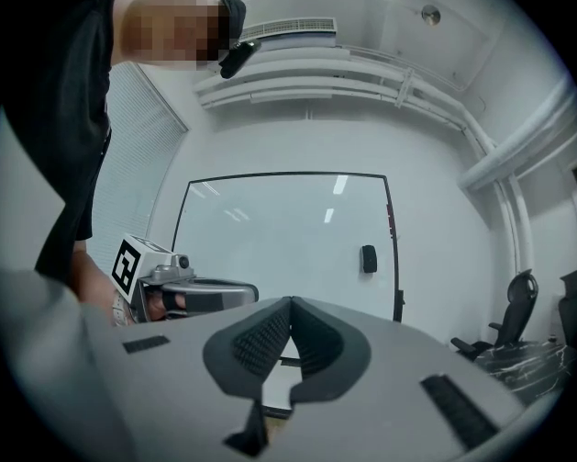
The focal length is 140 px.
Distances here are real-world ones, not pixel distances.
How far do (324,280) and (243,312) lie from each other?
543mm

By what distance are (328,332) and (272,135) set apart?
1.503 m

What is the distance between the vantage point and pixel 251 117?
1.312m

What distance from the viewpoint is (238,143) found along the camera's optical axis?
1.217 metres

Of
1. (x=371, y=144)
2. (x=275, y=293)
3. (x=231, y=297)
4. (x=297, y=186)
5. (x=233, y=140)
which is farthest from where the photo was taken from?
(x=233, y=140)

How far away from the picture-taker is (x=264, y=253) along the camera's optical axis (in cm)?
62.4

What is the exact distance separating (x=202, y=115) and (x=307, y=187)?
1.508 m

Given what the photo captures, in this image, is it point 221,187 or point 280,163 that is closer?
point 221,187

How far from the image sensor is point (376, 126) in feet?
3.574

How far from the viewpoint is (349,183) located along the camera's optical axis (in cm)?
65.0

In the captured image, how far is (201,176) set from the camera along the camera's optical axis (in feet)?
3.845

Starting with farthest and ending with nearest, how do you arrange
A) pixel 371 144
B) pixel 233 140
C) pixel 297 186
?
pixel 233 140 → pixel 371 144 → pixel 297 186

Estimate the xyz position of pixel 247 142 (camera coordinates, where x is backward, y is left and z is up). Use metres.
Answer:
(-1.203, 0.410, 0.869)

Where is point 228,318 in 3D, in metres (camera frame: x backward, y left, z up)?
(-0.068, 0.034, -0.050)

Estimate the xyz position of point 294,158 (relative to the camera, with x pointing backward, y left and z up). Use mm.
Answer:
(-1080, -45, 608)

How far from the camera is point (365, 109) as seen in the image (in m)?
1.160

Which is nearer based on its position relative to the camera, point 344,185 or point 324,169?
point 344,185

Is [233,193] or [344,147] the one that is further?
[344,147]

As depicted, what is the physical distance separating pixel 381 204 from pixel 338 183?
0.794 ft

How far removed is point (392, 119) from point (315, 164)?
1220mm

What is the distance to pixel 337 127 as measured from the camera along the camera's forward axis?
3.700ft

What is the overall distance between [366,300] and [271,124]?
1675 millimetres

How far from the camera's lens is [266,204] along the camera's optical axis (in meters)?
0.680
